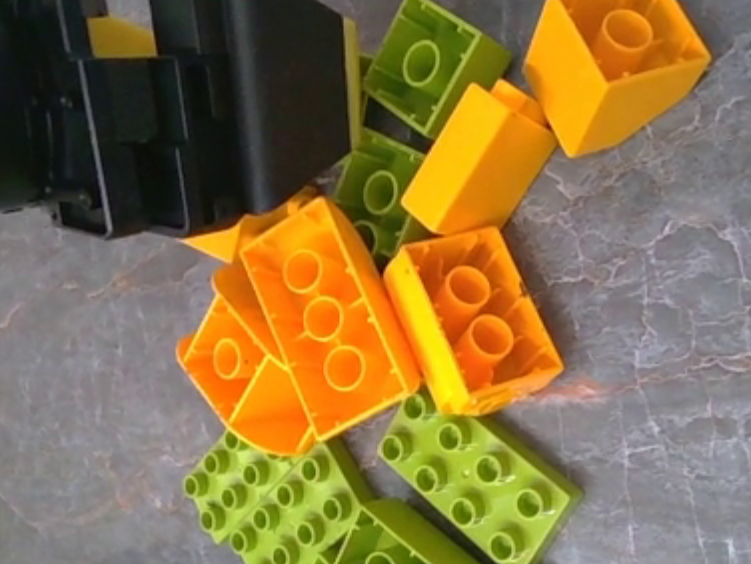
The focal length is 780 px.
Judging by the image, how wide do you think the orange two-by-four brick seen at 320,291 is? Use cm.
Around 3.5cm across.
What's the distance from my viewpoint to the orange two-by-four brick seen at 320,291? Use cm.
22.9cm.
